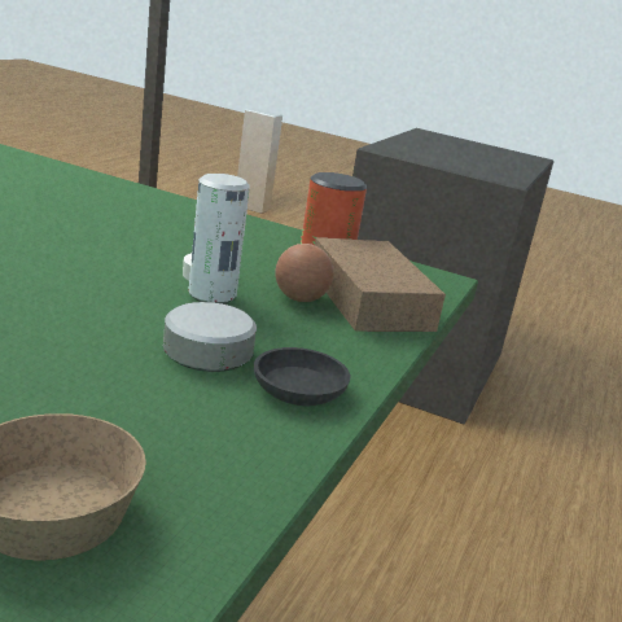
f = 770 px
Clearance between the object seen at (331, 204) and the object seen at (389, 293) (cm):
1.6
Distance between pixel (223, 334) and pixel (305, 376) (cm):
8.4
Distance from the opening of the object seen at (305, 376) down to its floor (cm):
1.5
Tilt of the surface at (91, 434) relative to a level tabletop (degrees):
73
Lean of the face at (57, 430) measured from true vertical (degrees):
17
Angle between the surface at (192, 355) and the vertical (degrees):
0
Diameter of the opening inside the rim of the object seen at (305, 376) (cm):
8.0
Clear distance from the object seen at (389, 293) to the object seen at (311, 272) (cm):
0.5
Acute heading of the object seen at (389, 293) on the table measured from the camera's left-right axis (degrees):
73
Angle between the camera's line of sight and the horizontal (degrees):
23
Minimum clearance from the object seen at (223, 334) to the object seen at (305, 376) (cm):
1.5
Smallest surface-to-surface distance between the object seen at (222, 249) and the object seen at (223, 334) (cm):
6.7
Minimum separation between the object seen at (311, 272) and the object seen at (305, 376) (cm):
13.3
